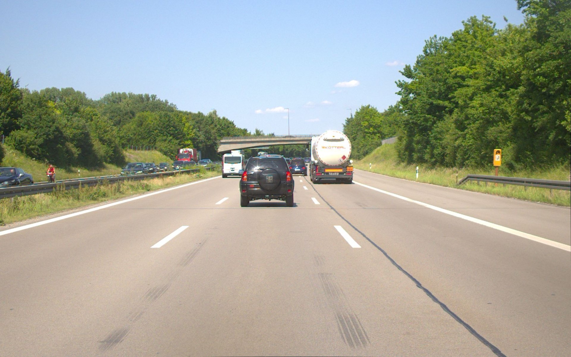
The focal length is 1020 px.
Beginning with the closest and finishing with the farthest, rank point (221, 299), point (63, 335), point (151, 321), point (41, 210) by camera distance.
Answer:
1. point (63, 335)
2. point (151, 321)
3. point (221, 299)
4. point (41, 210)

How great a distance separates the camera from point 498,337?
8872 mm

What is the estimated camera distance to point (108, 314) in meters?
10.1

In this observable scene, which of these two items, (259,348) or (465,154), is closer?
(259,348)

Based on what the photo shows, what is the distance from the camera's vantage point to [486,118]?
73.1m

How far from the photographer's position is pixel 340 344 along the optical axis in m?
8.46

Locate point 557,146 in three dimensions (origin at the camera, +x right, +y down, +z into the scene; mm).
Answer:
(14381, -1468, 53578)

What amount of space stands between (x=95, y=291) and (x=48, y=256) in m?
4.59

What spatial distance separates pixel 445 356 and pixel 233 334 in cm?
202

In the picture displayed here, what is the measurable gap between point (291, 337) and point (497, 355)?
1.80 m

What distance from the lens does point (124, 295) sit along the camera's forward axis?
38.1ft

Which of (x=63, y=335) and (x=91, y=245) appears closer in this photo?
(x=63, y=335)

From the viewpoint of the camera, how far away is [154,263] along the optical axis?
1516cm

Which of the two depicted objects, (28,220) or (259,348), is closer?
(259,348)

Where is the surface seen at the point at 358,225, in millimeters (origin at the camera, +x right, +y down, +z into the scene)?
(1755, 1181, 23802)

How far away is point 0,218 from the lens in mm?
24434

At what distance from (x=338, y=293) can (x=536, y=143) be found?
48.4 metres

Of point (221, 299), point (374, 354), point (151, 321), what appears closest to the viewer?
point (374, 354)

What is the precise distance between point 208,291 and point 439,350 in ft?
14.0

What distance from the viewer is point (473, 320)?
9.88 metres

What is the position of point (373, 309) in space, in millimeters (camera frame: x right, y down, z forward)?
(915, 1372, 10427)

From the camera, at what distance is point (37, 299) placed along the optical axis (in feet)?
37.0

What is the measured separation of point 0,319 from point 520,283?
20.6ft
